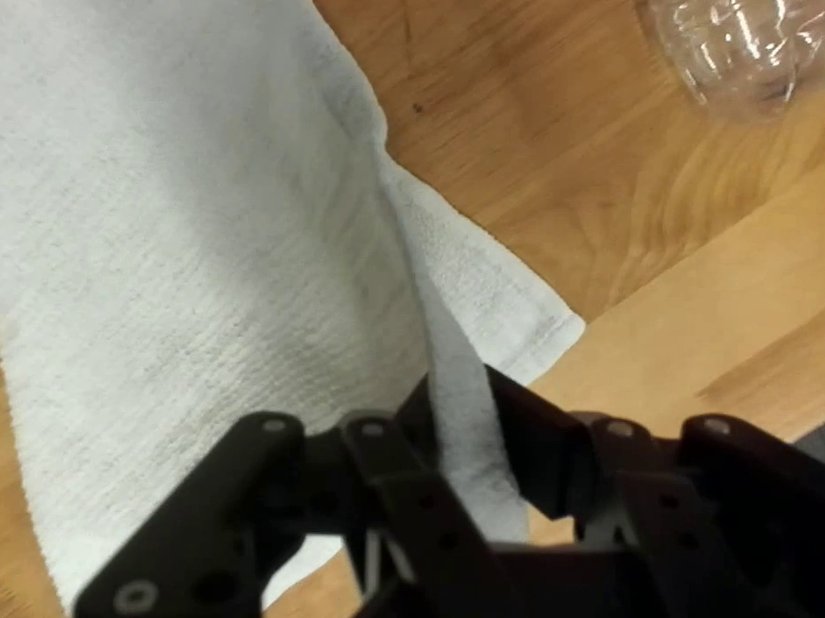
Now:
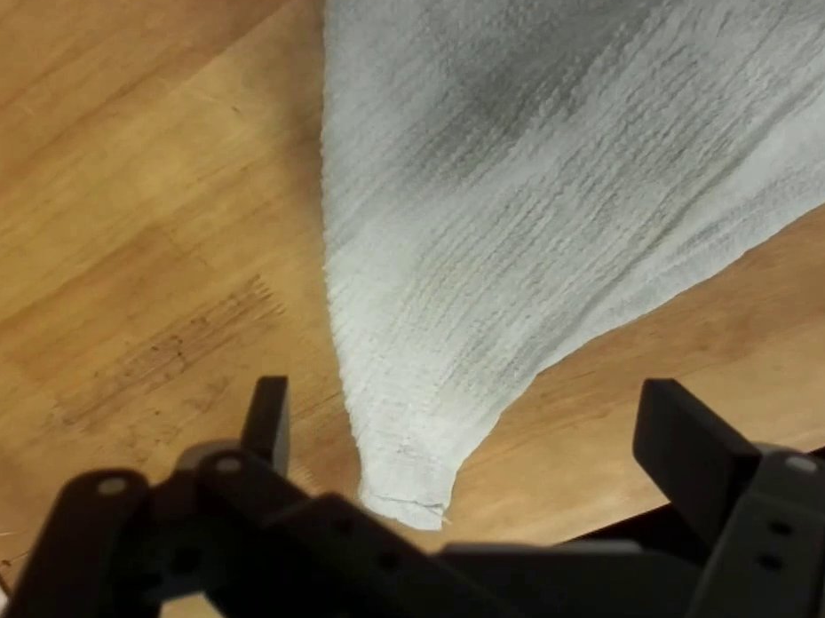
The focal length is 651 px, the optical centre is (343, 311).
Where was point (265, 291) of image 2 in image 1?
[9, 594]
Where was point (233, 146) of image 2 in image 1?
out of view
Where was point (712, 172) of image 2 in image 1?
hidden
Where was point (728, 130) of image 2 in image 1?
hidden
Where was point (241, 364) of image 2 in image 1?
out of view
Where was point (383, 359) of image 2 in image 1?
out of view
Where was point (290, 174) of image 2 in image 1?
[14, 507]
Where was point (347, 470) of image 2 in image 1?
out of view
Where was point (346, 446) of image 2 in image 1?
out of view
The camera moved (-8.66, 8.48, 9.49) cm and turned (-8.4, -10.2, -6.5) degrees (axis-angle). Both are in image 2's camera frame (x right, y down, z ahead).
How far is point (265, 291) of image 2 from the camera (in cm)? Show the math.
Same point in image 1: (9, 594)
Lens distortion: small
Without the rotation = (9, 594) rotated by (8.4, 10.2, 6.5) degrees = (135, 443)
Parallax in y = 443 − 291 = 152 px
Pixels from centre = 443 − 311 = 132 px
Depth = (focal length × move down − pixels from centre × move ahead) / parallax = (651 × 8.48 − 132 × 9.49) / 152 = (5520.48 − 1252.68) / 152 = 4267.8 / 152 = 28.1 cm
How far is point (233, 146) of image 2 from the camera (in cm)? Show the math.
Same point in image 1: out of view, so can't triangulate
Estimated depth ≈ 25.0 cm
